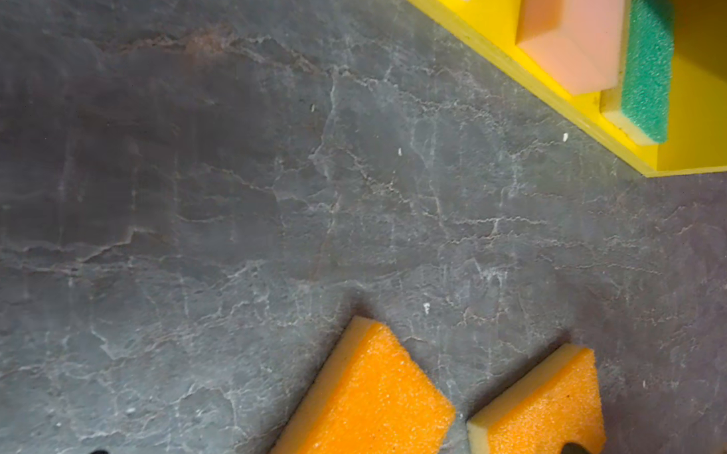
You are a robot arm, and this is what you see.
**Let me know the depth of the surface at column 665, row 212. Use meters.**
Around 0.461 m.

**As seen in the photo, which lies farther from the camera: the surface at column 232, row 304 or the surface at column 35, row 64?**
The surface at column 232, row 304.

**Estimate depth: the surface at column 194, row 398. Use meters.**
Around 0.170 m.

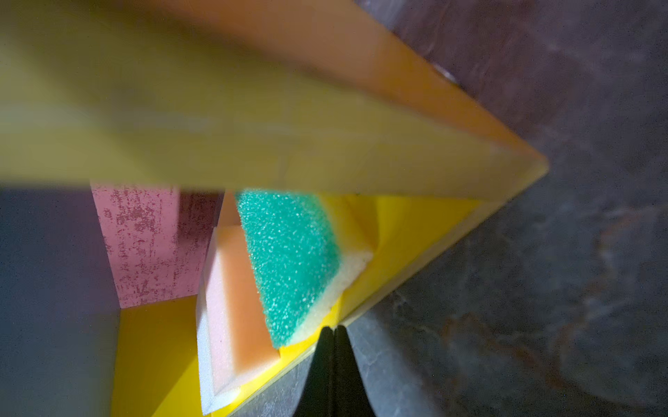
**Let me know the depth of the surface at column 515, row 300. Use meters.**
Around 0.061 m.

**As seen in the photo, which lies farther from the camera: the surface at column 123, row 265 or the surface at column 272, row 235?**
The surface at column 123, row 265.

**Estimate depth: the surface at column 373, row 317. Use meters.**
Around 0.103 m.

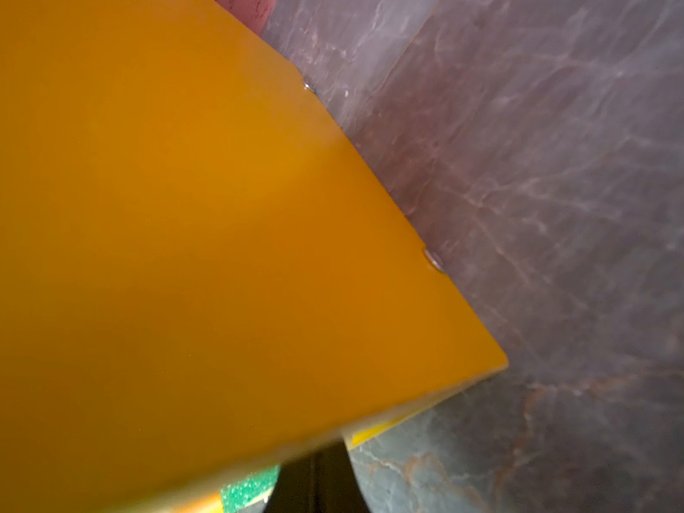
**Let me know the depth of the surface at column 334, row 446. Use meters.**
Around 0.072 m.

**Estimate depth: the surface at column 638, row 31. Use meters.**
Around 0.086 m.

